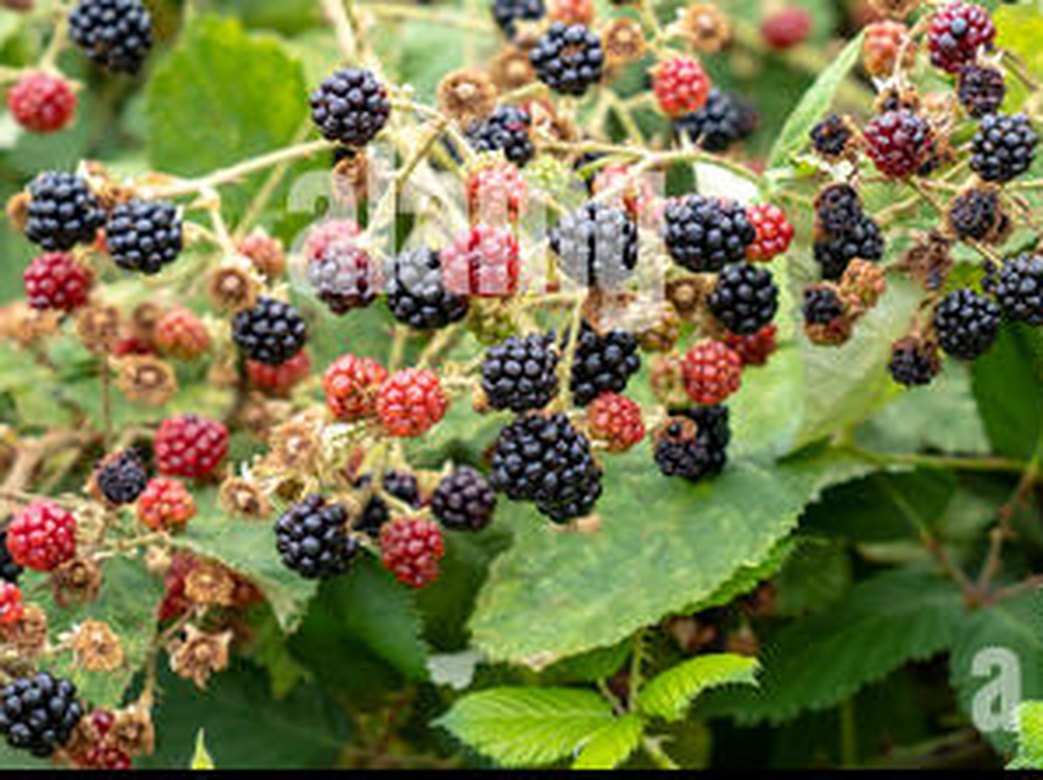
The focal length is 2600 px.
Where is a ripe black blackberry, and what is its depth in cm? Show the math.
Position in the image: (547, 466)
Edges: (502, 431), (593, 505)
Apparent size = √((593 − 502)² + (505 − 431)²) = 117 px
Actual size ≈ 1.9 cm
Distance from the camera = focal length × actual size / apparent size = 2600 × 1.9 / 117 = 42.2 cm
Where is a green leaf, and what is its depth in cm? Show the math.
Position in the image: (638, 554)
Edges: (470, 631), (859, 463)
Apparent size = √((859 − 470)² + (631 − 463)²) = 424 px
Actual size ≈ 7.4 cm
Distance from the camera = focal length × actual size / apparent size = 2600 × 7.4 / 424 = 45.4 cm
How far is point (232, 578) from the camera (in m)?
0.45
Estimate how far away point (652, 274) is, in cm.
42.7
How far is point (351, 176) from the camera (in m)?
0.43
